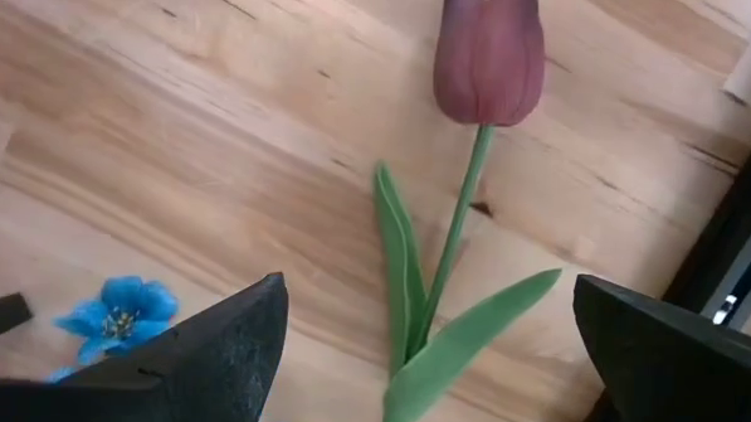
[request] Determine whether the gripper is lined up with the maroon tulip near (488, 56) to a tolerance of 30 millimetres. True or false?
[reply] false
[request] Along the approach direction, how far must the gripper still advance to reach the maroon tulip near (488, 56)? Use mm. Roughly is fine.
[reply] 38
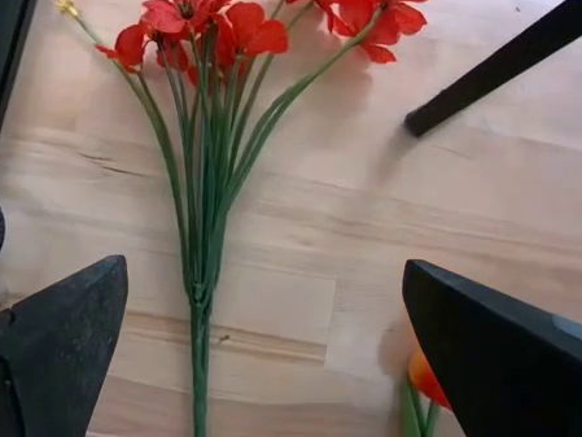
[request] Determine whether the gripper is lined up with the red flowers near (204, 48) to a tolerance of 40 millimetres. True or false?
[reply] false
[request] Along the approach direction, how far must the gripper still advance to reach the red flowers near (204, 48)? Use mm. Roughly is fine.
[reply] 114
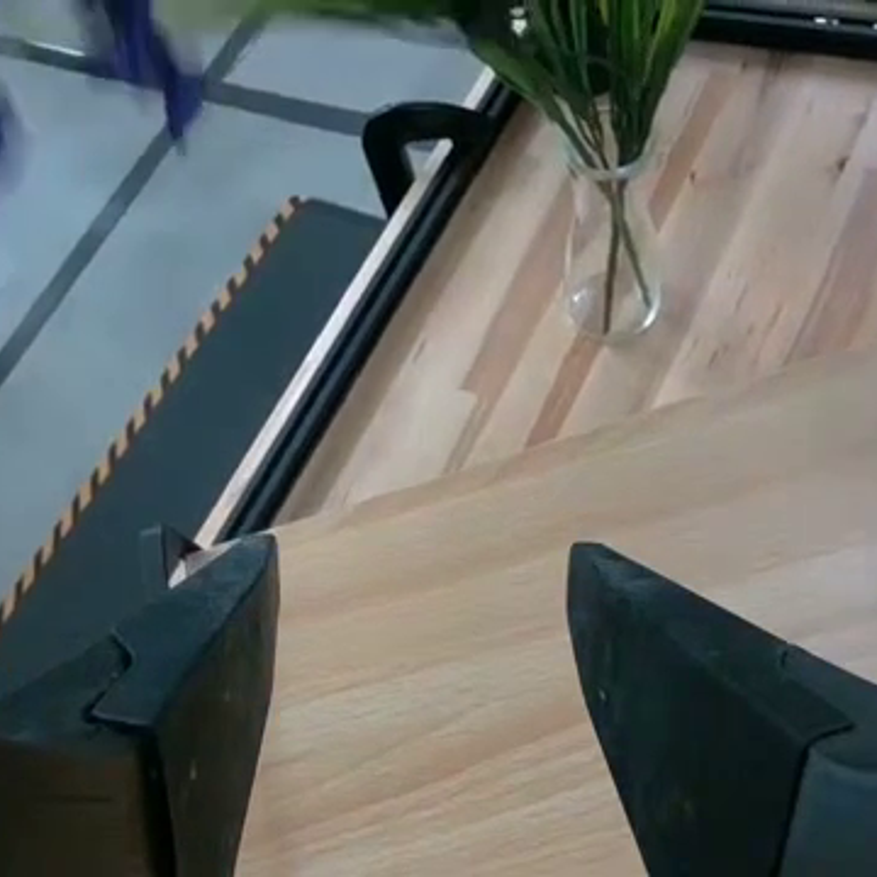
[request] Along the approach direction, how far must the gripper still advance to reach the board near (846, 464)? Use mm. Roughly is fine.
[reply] 176
